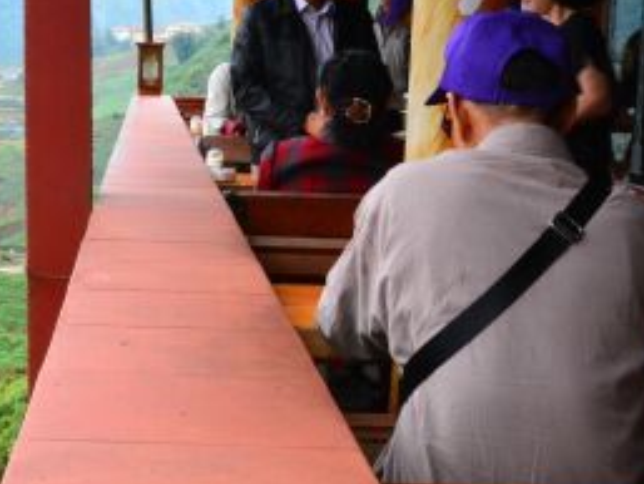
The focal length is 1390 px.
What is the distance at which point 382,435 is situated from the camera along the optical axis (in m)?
3.57

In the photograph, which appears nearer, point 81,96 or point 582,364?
point 582,364

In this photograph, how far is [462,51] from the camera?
2.31 meters

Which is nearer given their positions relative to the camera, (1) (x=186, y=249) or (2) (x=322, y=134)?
(1) (x=186, y=249)

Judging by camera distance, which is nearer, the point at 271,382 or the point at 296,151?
the point at 271,382

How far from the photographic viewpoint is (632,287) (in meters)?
2.16

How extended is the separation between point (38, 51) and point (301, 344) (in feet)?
6.53

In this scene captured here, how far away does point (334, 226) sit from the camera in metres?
4.11

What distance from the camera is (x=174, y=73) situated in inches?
2455

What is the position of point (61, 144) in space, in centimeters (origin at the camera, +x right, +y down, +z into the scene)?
(-81, -30, 429)

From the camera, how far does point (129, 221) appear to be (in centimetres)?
412

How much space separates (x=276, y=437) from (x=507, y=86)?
0.67 m

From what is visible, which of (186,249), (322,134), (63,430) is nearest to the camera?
(63,430)

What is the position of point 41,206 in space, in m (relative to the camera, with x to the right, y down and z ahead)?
(-0.87, -0.11, 4.27)

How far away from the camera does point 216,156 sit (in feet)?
22.0

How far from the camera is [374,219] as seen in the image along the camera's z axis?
2.27 metres

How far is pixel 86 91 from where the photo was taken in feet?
14.2

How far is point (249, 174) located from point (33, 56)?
108 inches

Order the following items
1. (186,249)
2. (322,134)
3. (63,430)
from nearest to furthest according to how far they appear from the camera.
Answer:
(63,430), (186,249), (322,134)

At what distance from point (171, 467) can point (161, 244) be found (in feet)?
5.90

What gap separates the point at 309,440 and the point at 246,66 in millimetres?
3495

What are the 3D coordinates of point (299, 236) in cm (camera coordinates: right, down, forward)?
(-7, -2, 415)

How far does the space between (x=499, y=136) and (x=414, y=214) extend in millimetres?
189
